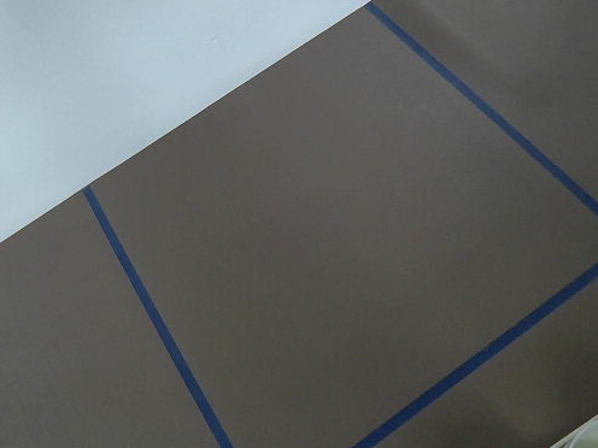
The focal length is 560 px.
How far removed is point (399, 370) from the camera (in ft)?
1.617

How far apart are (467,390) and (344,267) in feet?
0.507

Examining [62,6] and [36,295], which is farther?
[62,6]

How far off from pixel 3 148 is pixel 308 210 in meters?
0.523

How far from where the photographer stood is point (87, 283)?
584 mm

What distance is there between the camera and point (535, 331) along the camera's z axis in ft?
1.596

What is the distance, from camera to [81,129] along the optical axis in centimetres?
81.4

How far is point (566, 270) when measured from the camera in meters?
0.504

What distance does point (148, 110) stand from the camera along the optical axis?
0.805 metres

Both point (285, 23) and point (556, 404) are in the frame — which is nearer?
point (556, 404)

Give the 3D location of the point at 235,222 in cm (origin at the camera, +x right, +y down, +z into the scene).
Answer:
(-6.6, -0.2, 58.4)

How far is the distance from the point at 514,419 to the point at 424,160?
25.8 cm

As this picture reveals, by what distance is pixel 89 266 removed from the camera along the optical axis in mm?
592

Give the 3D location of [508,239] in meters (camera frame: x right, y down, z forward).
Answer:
(0.195, 0.014, 0.526)

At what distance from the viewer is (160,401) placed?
518mm

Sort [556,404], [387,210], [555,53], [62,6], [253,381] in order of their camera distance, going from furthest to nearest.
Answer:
[62,6]
[555,53]
[387,210]
[253,381]
[556,404]

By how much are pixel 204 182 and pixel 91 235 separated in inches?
5.36

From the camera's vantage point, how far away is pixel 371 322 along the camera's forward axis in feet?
1.691

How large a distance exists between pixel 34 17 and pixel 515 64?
77.7 centimetres

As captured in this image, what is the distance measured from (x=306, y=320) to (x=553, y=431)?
22.4cm

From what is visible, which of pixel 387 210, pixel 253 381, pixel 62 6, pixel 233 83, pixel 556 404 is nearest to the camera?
pixel 556 404

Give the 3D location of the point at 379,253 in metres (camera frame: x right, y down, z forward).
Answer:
(0.077, 0.029, 0.543)
